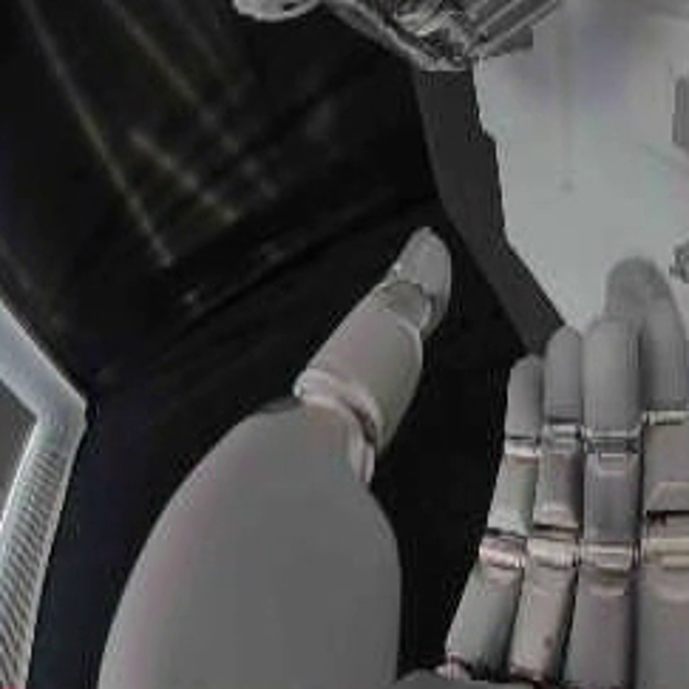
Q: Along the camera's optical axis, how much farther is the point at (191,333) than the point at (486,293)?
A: 0.53 meters
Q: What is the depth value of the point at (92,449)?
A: 1.52 meters
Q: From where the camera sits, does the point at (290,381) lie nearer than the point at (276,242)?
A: Yep
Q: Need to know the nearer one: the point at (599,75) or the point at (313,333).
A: The point at (599,75)
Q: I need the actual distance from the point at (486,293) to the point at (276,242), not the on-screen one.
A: 0.82 meters
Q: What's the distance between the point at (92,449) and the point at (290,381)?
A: 1.04 meters
